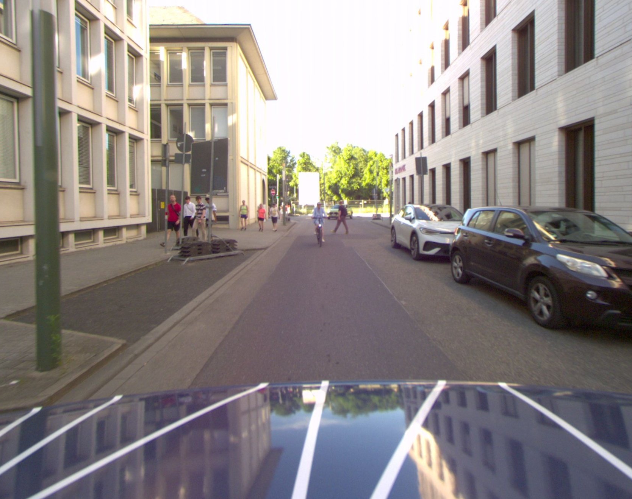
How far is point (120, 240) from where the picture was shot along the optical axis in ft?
40.6

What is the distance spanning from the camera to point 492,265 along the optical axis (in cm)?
534

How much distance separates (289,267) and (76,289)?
15.6 feet

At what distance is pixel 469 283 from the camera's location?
627 centimetres

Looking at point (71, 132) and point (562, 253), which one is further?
point (71, 132)

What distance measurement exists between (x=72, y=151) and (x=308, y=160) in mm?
48718

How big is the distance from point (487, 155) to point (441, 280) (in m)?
9.32

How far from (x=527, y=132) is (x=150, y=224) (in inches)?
562

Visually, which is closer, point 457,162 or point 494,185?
point 494,185

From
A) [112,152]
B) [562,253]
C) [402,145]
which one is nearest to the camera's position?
[562,253]

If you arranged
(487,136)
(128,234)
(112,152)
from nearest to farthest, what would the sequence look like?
(112,152) → (128,234) → (487,136)

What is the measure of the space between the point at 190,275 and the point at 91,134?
6003 mm

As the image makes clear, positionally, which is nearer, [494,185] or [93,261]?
[93,261]

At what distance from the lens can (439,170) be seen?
19.5m

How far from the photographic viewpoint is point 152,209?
630 inches

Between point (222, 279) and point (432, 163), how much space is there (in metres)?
16.7

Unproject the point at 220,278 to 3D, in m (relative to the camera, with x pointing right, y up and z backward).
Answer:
(-2.18, -0.64, -8.20)

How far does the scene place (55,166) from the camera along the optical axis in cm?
927

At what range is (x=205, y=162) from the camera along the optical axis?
10.1 metres

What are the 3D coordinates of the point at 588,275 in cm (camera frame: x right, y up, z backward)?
(307, -28, -383)

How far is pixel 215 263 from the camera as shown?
1017cm

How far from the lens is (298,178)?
182 feet

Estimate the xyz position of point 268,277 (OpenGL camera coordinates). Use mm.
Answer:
(-1087, -640, -8385)
